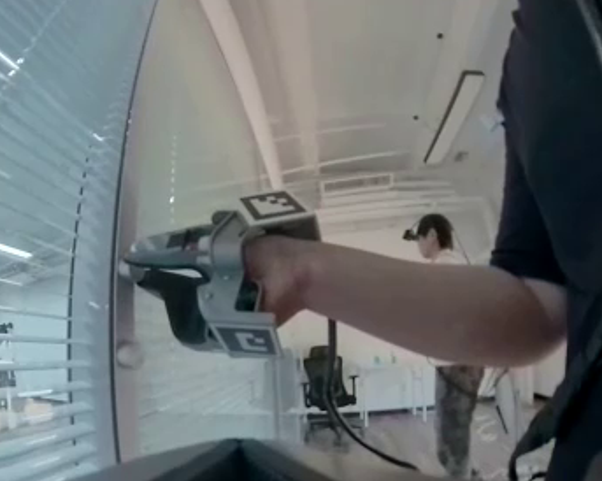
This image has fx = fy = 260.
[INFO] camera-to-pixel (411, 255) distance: 3.40 metres.
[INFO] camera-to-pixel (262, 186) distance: 1.55 metres.
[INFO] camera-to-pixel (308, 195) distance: 3.40 metres.
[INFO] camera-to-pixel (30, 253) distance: 0.15 metres.
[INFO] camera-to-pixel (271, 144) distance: 2.83 metres.
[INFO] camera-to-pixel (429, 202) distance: 3.12 metres.
